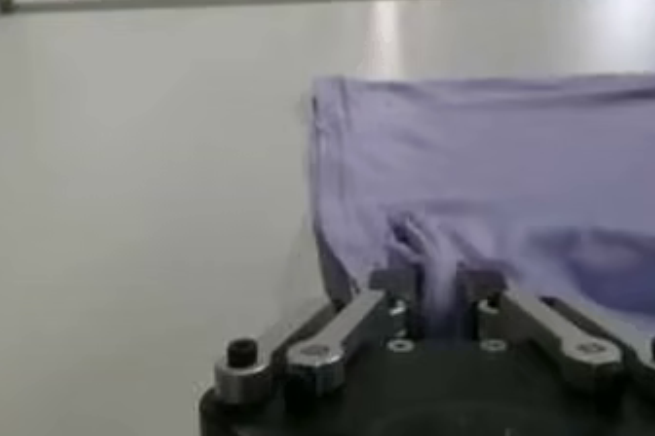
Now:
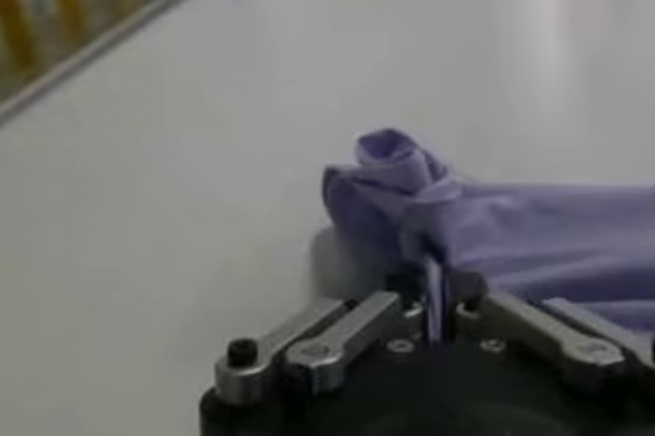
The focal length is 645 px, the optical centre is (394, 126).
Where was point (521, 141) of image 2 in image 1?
[260, 167]
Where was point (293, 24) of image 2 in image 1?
[64, 71]
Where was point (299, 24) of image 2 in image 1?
[70, 71]
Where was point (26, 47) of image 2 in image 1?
out of view
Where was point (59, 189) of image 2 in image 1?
out of view
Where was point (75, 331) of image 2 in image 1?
out of view
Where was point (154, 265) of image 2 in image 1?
out of view
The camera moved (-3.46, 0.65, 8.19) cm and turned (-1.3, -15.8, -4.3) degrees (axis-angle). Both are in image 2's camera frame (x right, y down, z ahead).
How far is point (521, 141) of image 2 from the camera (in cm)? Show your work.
In image 1: (260, 167)
Lens distortion: small
With the camera's turn undone = (260, 167) rotated by (1.3, 15.8, 4.3) degrees = (438, 148)
Disparity in x = 438 − 521 = -83 px
Pixels from centre = 438 − 394 = 44 px
Depth = (focal length × move right − pixels from centre × move ahead) ÷ disparity = (645 × (-3.46) − 44 × 8.19) ÷ (-83) = (-2231.7 − 360.36) ÷ (-83) = -2592.06 ÷ (-83) = 31.2 cm
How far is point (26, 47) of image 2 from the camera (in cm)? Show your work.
In image 1: out of view, so can't triangulate
Depth ≈ 56.6 cm
